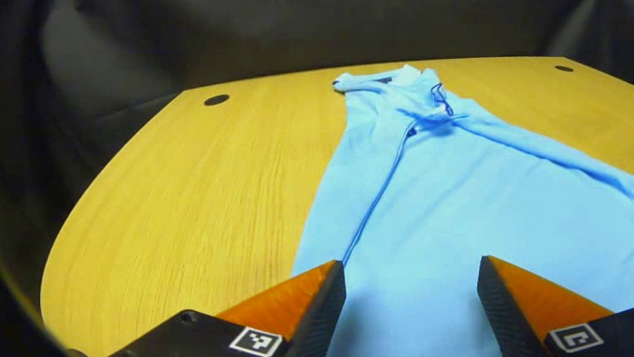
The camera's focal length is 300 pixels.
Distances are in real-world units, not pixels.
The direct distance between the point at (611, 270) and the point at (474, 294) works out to 110 mm.
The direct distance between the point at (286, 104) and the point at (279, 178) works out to 221 mm.
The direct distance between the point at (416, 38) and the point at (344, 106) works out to 330 mm.
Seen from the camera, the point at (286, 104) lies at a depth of 480 mm.
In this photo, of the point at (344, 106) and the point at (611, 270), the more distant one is the point at (344, 106).
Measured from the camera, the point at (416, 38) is 587 mm away.
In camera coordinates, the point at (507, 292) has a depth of 97 mm.
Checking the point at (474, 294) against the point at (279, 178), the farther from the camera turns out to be the point at (279, 178).
